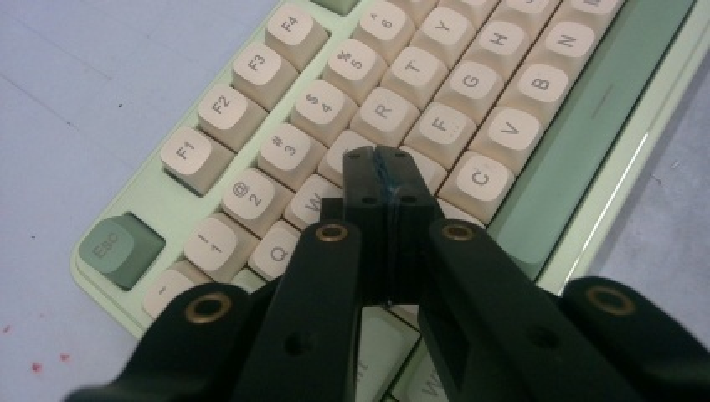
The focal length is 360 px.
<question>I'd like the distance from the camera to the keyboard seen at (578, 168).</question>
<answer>around 0.106 m</answer>
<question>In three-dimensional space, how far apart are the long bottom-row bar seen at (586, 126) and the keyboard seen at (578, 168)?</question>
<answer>around 0.014 m</answer>
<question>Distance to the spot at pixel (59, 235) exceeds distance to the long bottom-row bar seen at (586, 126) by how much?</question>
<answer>around 0.053 m</answer>
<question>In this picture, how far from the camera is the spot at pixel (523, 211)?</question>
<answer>around 0.105 m</answer>
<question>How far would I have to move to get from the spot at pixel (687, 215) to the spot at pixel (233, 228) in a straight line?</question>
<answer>around 0.150 m</answer>
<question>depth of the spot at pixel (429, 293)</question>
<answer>around 0.082 m</answer>
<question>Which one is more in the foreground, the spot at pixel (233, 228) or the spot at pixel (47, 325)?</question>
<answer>the spot at pixel (233, 228)</answer>
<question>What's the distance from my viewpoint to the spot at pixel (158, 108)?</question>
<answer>around 0.176 m</answer>
